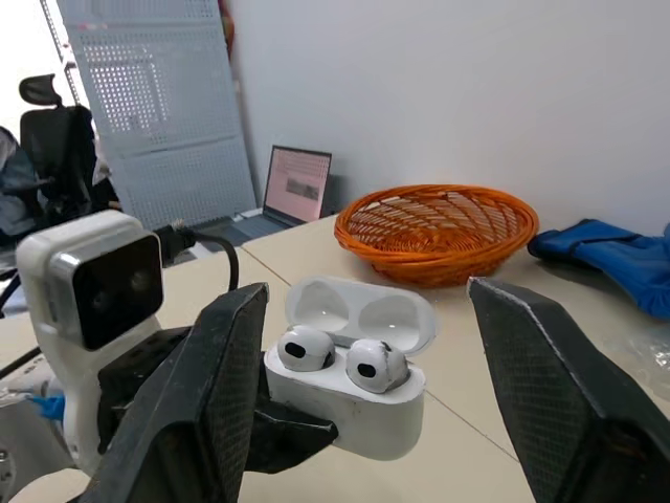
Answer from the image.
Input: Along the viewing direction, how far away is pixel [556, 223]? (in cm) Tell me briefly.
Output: The distance from the camera to pixel [556, 223] is 61.2 cm.
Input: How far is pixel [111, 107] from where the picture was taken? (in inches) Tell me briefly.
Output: The distance from the camera to pixel [111, 107] is 47.4 in.
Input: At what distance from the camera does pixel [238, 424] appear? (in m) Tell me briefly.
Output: The camera is separated from pixel [238, 424] by 0.074 m.
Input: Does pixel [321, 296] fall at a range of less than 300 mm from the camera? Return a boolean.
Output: true
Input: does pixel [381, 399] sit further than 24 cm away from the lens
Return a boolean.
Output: false
